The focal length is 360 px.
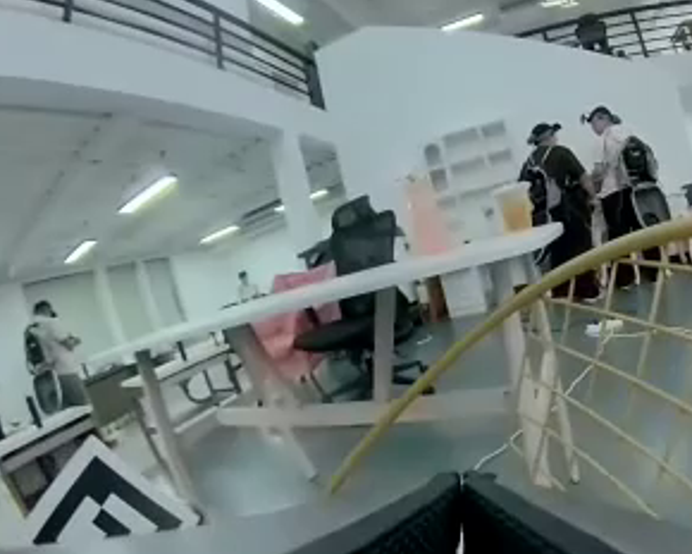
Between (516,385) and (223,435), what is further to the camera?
(223,435)

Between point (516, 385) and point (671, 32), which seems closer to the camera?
point (516, 385)

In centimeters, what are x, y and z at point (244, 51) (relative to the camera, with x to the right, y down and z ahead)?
(-116.6, -230.7, 356.4)

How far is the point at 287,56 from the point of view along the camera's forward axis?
4.404m

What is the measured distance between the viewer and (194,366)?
2.422 meters

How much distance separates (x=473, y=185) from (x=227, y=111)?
2.450 metres

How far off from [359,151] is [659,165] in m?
3.347

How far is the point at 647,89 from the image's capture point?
2624 millimetres

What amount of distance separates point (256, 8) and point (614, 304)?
21.318 feet

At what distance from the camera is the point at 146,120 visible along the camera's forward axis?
3.102 meters

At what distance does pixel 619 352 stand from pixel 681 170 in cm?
277.6

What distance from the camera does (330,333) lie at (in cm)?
177.4

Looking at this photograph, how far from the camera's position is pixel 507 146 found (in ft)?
10.902

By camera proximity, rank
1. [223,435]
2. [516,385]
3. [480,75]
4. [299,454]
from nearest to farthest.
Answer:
[516,385]
[299,454]
[223,435]
[480,75]

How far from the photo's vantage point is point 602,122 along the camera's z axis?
7.958 feet

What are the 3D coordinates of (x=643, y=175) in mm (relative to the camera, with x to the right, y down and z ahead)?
(2296, -869, 2154)

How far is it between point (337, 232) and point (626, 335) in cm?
185.1

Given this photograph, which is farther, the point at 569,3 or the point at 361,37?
the point at 569,3

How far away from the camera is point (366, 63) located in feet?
12.979

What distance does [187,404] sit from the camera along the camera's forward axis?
2695mm

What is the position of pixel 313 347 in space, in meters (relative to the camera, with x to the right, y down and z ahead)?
(-0.159, 0.331, 1.739)

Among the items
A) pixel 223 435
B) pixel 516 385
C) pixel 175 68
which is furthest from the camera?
pixel 175 68

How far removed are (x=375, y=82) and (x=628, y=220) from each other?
122.80 inches
